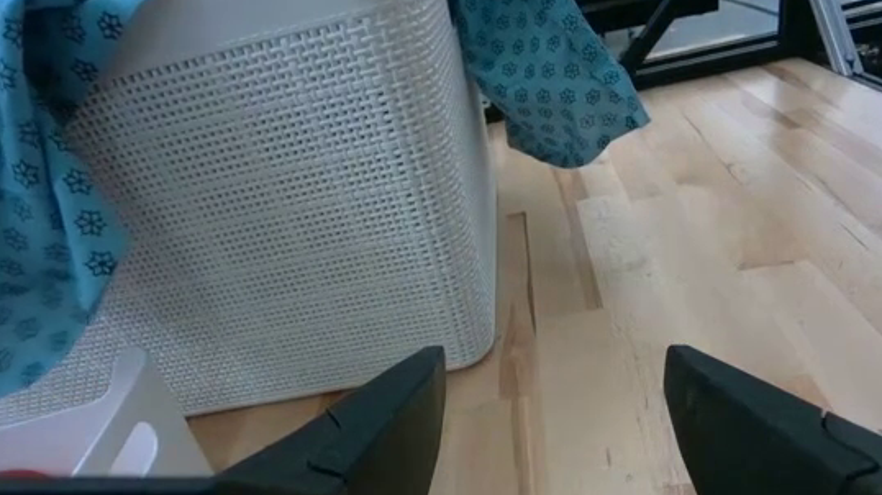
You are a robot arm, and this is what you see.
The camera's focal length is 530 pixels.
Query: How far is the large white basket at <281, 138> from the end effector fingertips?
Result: 19.2 cm
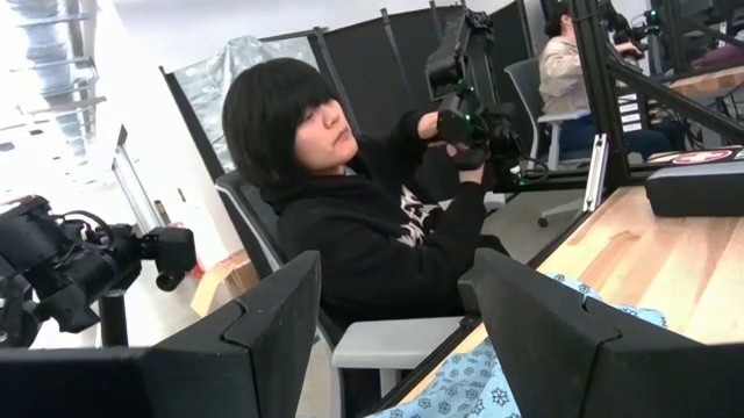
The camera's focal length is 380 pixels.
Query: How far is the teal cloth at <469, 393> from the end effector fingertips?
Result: 29.5 cm
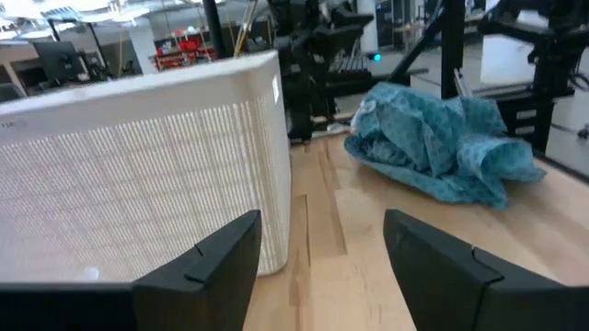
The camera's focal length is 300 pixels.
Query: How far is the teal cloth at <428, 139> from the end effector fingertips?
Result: 34.6 cm
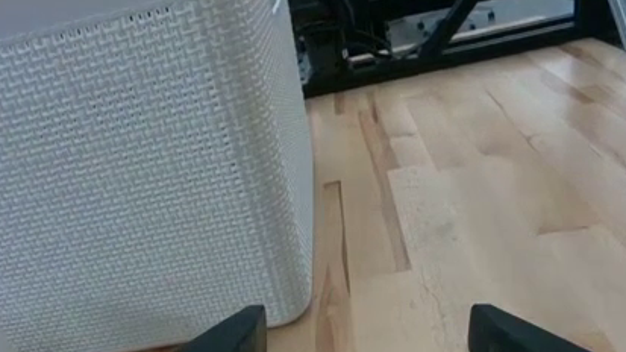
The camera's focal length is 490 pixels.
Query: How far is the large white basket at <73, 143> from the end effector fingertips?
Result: 20.7 cm
